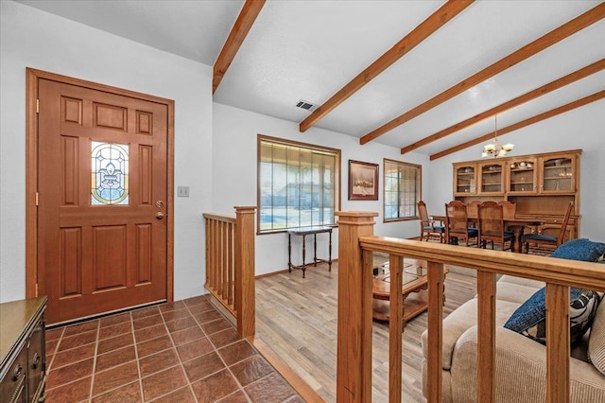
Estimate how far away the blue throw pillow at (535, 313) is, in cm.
102.1
